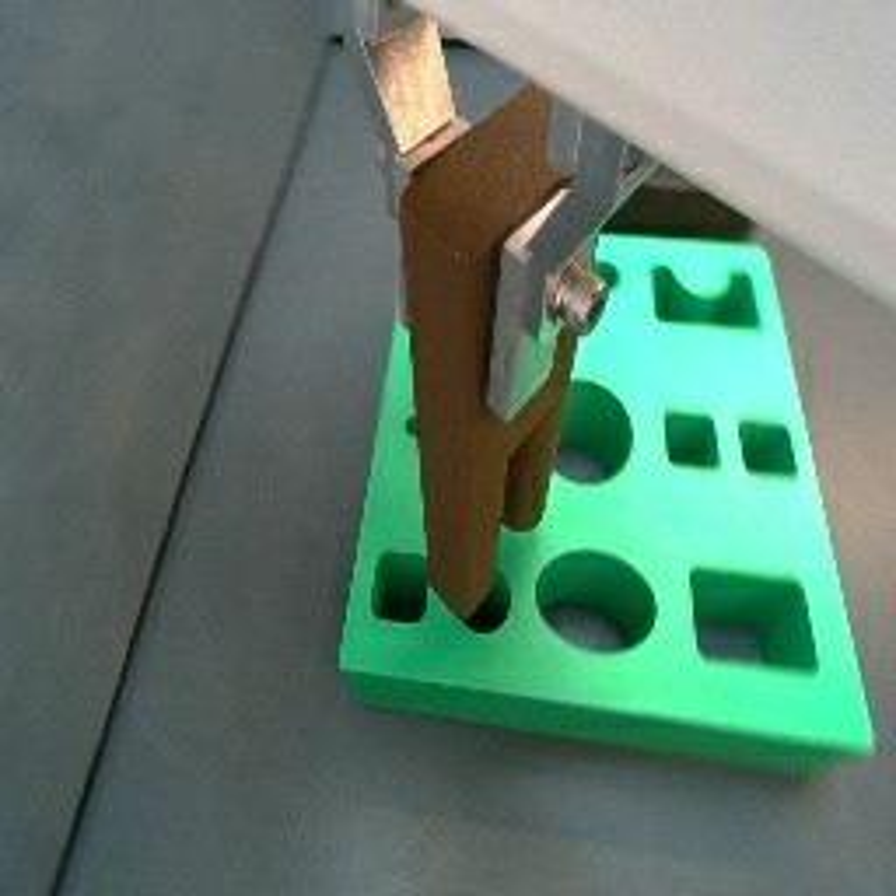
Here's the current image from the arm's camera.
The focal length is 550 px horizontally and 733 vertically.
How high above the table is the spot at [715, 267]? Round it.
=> Its height is 2 in.
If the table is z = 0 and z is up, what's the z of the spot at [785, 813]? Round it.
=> It's 0 in up.
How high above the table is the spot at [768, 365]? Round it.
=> Its height is 2 in.
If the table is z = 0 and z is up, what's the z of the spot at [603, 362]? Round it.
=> It's 2 in up.
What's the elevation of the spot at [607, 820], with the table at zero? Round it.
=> It's 0 in up.
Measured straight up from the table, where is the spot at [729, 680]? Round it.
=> It's 2 in up.
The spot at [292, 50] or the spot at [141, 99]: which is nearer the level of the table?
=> It's the spot at [292, 50].
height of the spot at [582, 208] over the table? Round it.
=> Its height is 9 in.
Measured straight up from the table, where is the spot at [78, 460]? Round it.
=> It's 2 in up.
